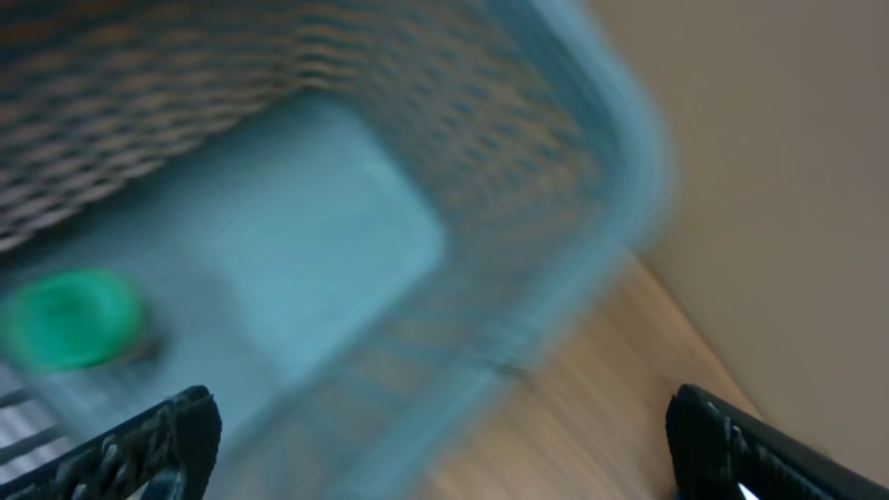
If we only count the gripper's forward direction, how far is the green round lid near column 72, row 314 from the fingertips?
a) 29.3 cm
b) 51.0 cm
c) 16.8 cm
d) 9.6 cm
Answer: c
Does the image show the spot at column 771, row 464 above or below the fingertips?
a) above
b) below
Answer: b
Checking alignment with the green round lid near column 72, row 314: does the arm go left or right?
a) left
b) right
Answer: a
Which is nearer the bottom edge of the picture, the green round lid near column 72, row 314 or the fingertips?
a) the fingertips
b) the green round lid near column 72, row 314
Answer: a
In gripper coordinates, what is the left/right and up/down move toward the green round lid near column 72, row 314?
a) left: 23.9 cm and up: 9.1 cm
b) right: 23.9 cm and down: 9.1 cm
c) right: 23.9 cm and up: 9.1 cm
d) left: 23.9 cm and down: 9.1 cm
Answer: d
